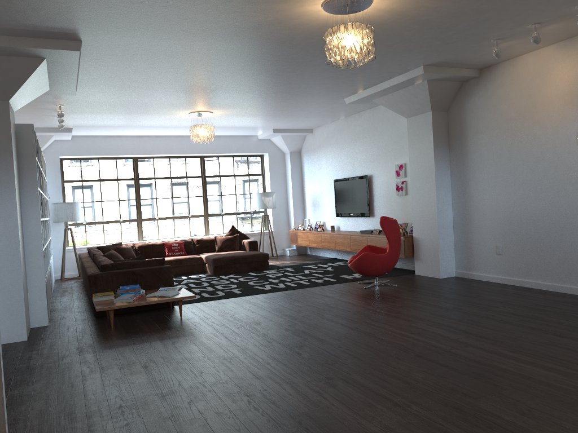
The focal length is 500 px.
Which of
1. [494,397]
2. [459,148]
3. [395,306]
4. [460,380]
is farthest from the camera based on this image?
[459,148]

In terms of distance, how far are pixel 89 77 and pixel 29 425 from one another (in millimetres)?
4382

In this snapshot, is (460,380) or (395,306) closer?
(460,380)

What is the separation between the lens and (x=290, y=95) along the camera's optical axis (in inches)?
312

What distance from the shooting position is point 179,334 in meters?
5.20

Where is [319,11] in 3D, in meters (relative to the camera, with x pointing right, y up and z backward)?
(0.28, 1.84, -4.50)

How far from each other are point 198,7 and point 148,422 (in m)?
3.25

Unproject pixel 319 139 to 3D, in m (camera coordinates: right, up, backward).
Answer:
(0.70, 1.77, -11.47)

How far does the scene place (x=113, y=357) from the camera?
451 cm

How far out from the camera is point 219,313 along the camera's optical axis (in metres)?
6.10

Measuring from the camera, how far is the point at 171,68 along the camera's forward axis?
19.7 ft

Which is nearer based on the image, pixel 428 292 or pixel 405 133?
pixel 428 292

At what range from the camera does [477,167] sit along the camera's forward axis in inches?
283

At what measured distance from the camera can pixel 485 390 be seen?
10.6 ft

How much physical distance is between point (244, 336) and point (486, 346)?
2.22m

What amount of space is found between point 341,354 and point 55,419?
216cm

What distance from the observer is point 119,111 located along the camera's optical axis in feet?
27.5

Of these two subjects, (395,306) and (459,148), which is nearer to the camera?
(395,306)

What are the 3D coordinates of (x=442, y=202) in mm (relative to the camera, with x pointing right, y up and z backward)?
(2348, 220, -7640)

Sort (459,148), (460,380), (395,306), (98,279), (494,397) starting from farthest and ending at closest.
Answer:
(459,148)
(98,279)
(395,306)
(460,380)
(494,397)

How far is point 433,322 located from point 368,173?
5088 millimetres

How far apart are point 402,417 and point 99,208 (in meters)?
9.61

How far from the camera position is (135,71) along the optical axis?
6062mm
